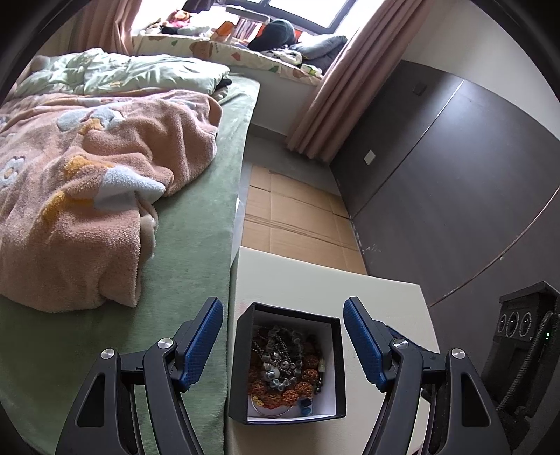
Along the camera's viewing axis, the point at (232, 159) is 45 cm out.
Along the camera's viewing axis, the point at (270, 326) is 22 cm out.
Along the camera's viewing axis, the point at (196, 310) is 22 cm out.
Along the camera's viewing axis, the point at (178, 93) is 42 cm out.
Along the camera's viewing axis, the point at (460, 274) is 60 cm out.
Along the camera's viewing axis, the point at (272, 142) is 162 cm out.
